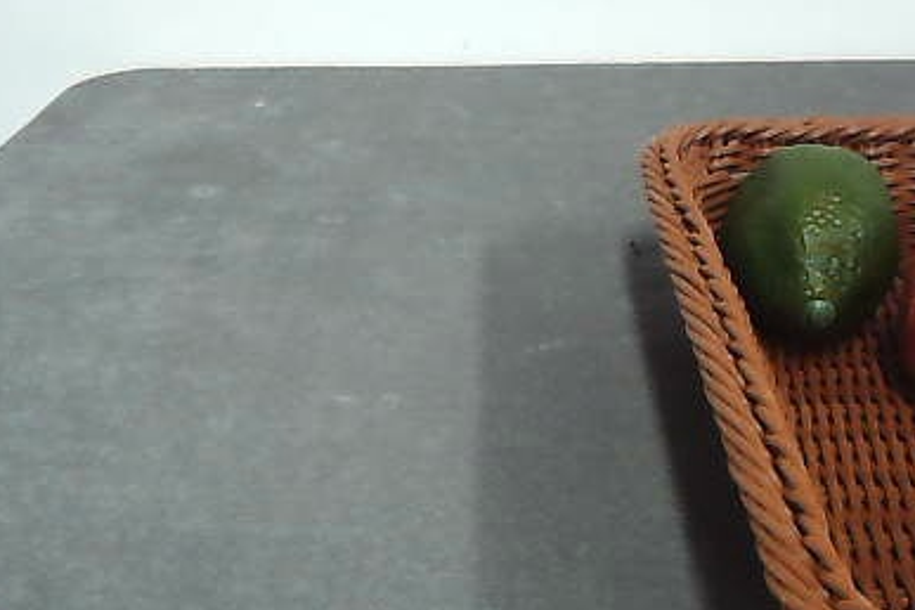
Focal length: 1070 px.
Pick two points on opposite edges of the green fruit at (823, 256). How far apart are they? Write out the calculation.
Real size: about 6.8 cm
Edge pixels: (771, 155), (858, 323)
Size in the image = sqrt((858 - 771)^2 + (323 - 155)^2) = 189 px
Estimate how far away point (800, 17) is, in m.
0.677
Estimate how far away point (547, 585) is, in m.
0.295
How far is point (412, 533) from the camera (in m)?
0.315
